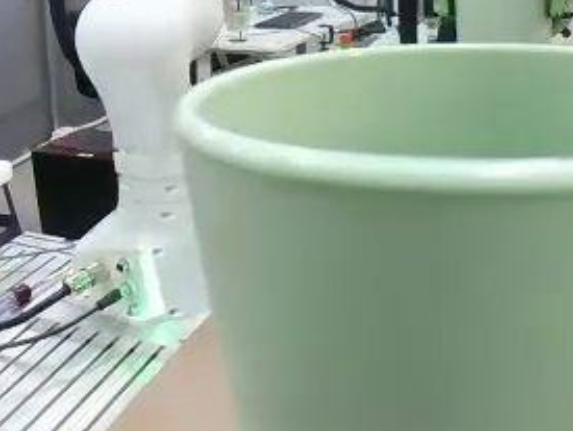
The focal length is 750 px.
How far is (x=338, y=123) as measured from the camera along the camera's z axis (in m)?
0.118

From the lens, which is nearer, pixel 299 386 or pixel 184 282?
pixel 299 386

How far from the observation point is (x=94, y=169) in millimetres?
2210

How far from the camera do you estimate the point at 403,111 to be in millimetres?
122

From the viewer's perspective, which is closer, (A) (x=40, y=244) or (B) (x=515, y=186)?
(B) (x=515, y=186)

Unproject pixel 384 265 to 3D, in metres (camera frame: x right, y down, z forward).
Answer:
(0.008, 0.004, 0.063)

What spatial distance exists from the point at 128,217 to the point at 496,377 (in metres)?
0.861

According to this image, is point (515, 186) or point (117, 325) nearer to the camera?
point (515, 186)

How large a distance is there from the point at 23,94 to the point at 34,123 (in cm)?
21.1

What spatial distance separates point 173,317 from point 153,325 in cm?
2.9

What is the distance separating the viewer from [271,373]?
0.078 metres

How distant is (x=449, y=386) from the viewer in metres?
0.066

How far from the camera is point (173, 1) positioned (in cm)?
78.8

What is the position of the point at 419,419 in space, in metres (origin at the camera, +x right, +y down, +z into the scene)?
(0.012, 0.020, 0.069)

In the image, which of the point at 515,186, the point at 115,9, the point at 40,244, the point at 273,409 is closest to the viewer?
the point at 515,186

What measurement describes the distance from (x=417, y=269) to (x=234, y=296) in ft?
0.077

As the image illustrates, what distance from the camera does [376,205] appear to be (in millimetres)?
61

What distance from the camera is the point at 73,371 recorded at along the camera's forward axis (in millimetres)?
819

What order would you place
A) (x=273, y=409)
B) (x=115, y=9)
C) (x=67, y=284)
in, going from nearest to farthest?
(x=273, y=409) < (x=115, y=9) < (x=67, y=284)

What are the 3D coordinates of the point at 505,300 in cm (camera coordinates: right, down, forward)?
(1.8, 0.7, 6.1)

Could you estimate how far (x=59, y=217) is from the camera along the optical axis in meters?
2.326

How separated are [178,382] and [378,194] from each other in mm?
522
